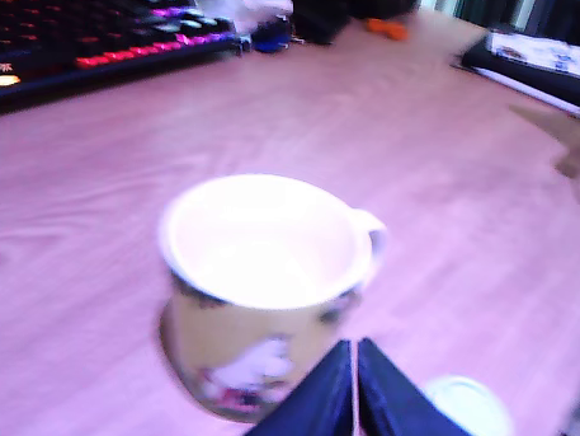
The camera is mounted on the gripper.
Tell me the distance from the viewpoint to point 59,202. Measure in centimetres. Just the number.
35.9
Need depth of point 86,43 from the camera. Measure in centimetres. Just the number.
46.3
Which one is closer to the lens, point 448,148 or the capsule at pixel 470,409, in this image?
capsule at pixel 470,409
How far away does point 489,38 sit from the point where this was shot, in centimetres? Just the number.
64.5
Does point 66,231 or point 361,186 sit farther from the camera?
point 361,186
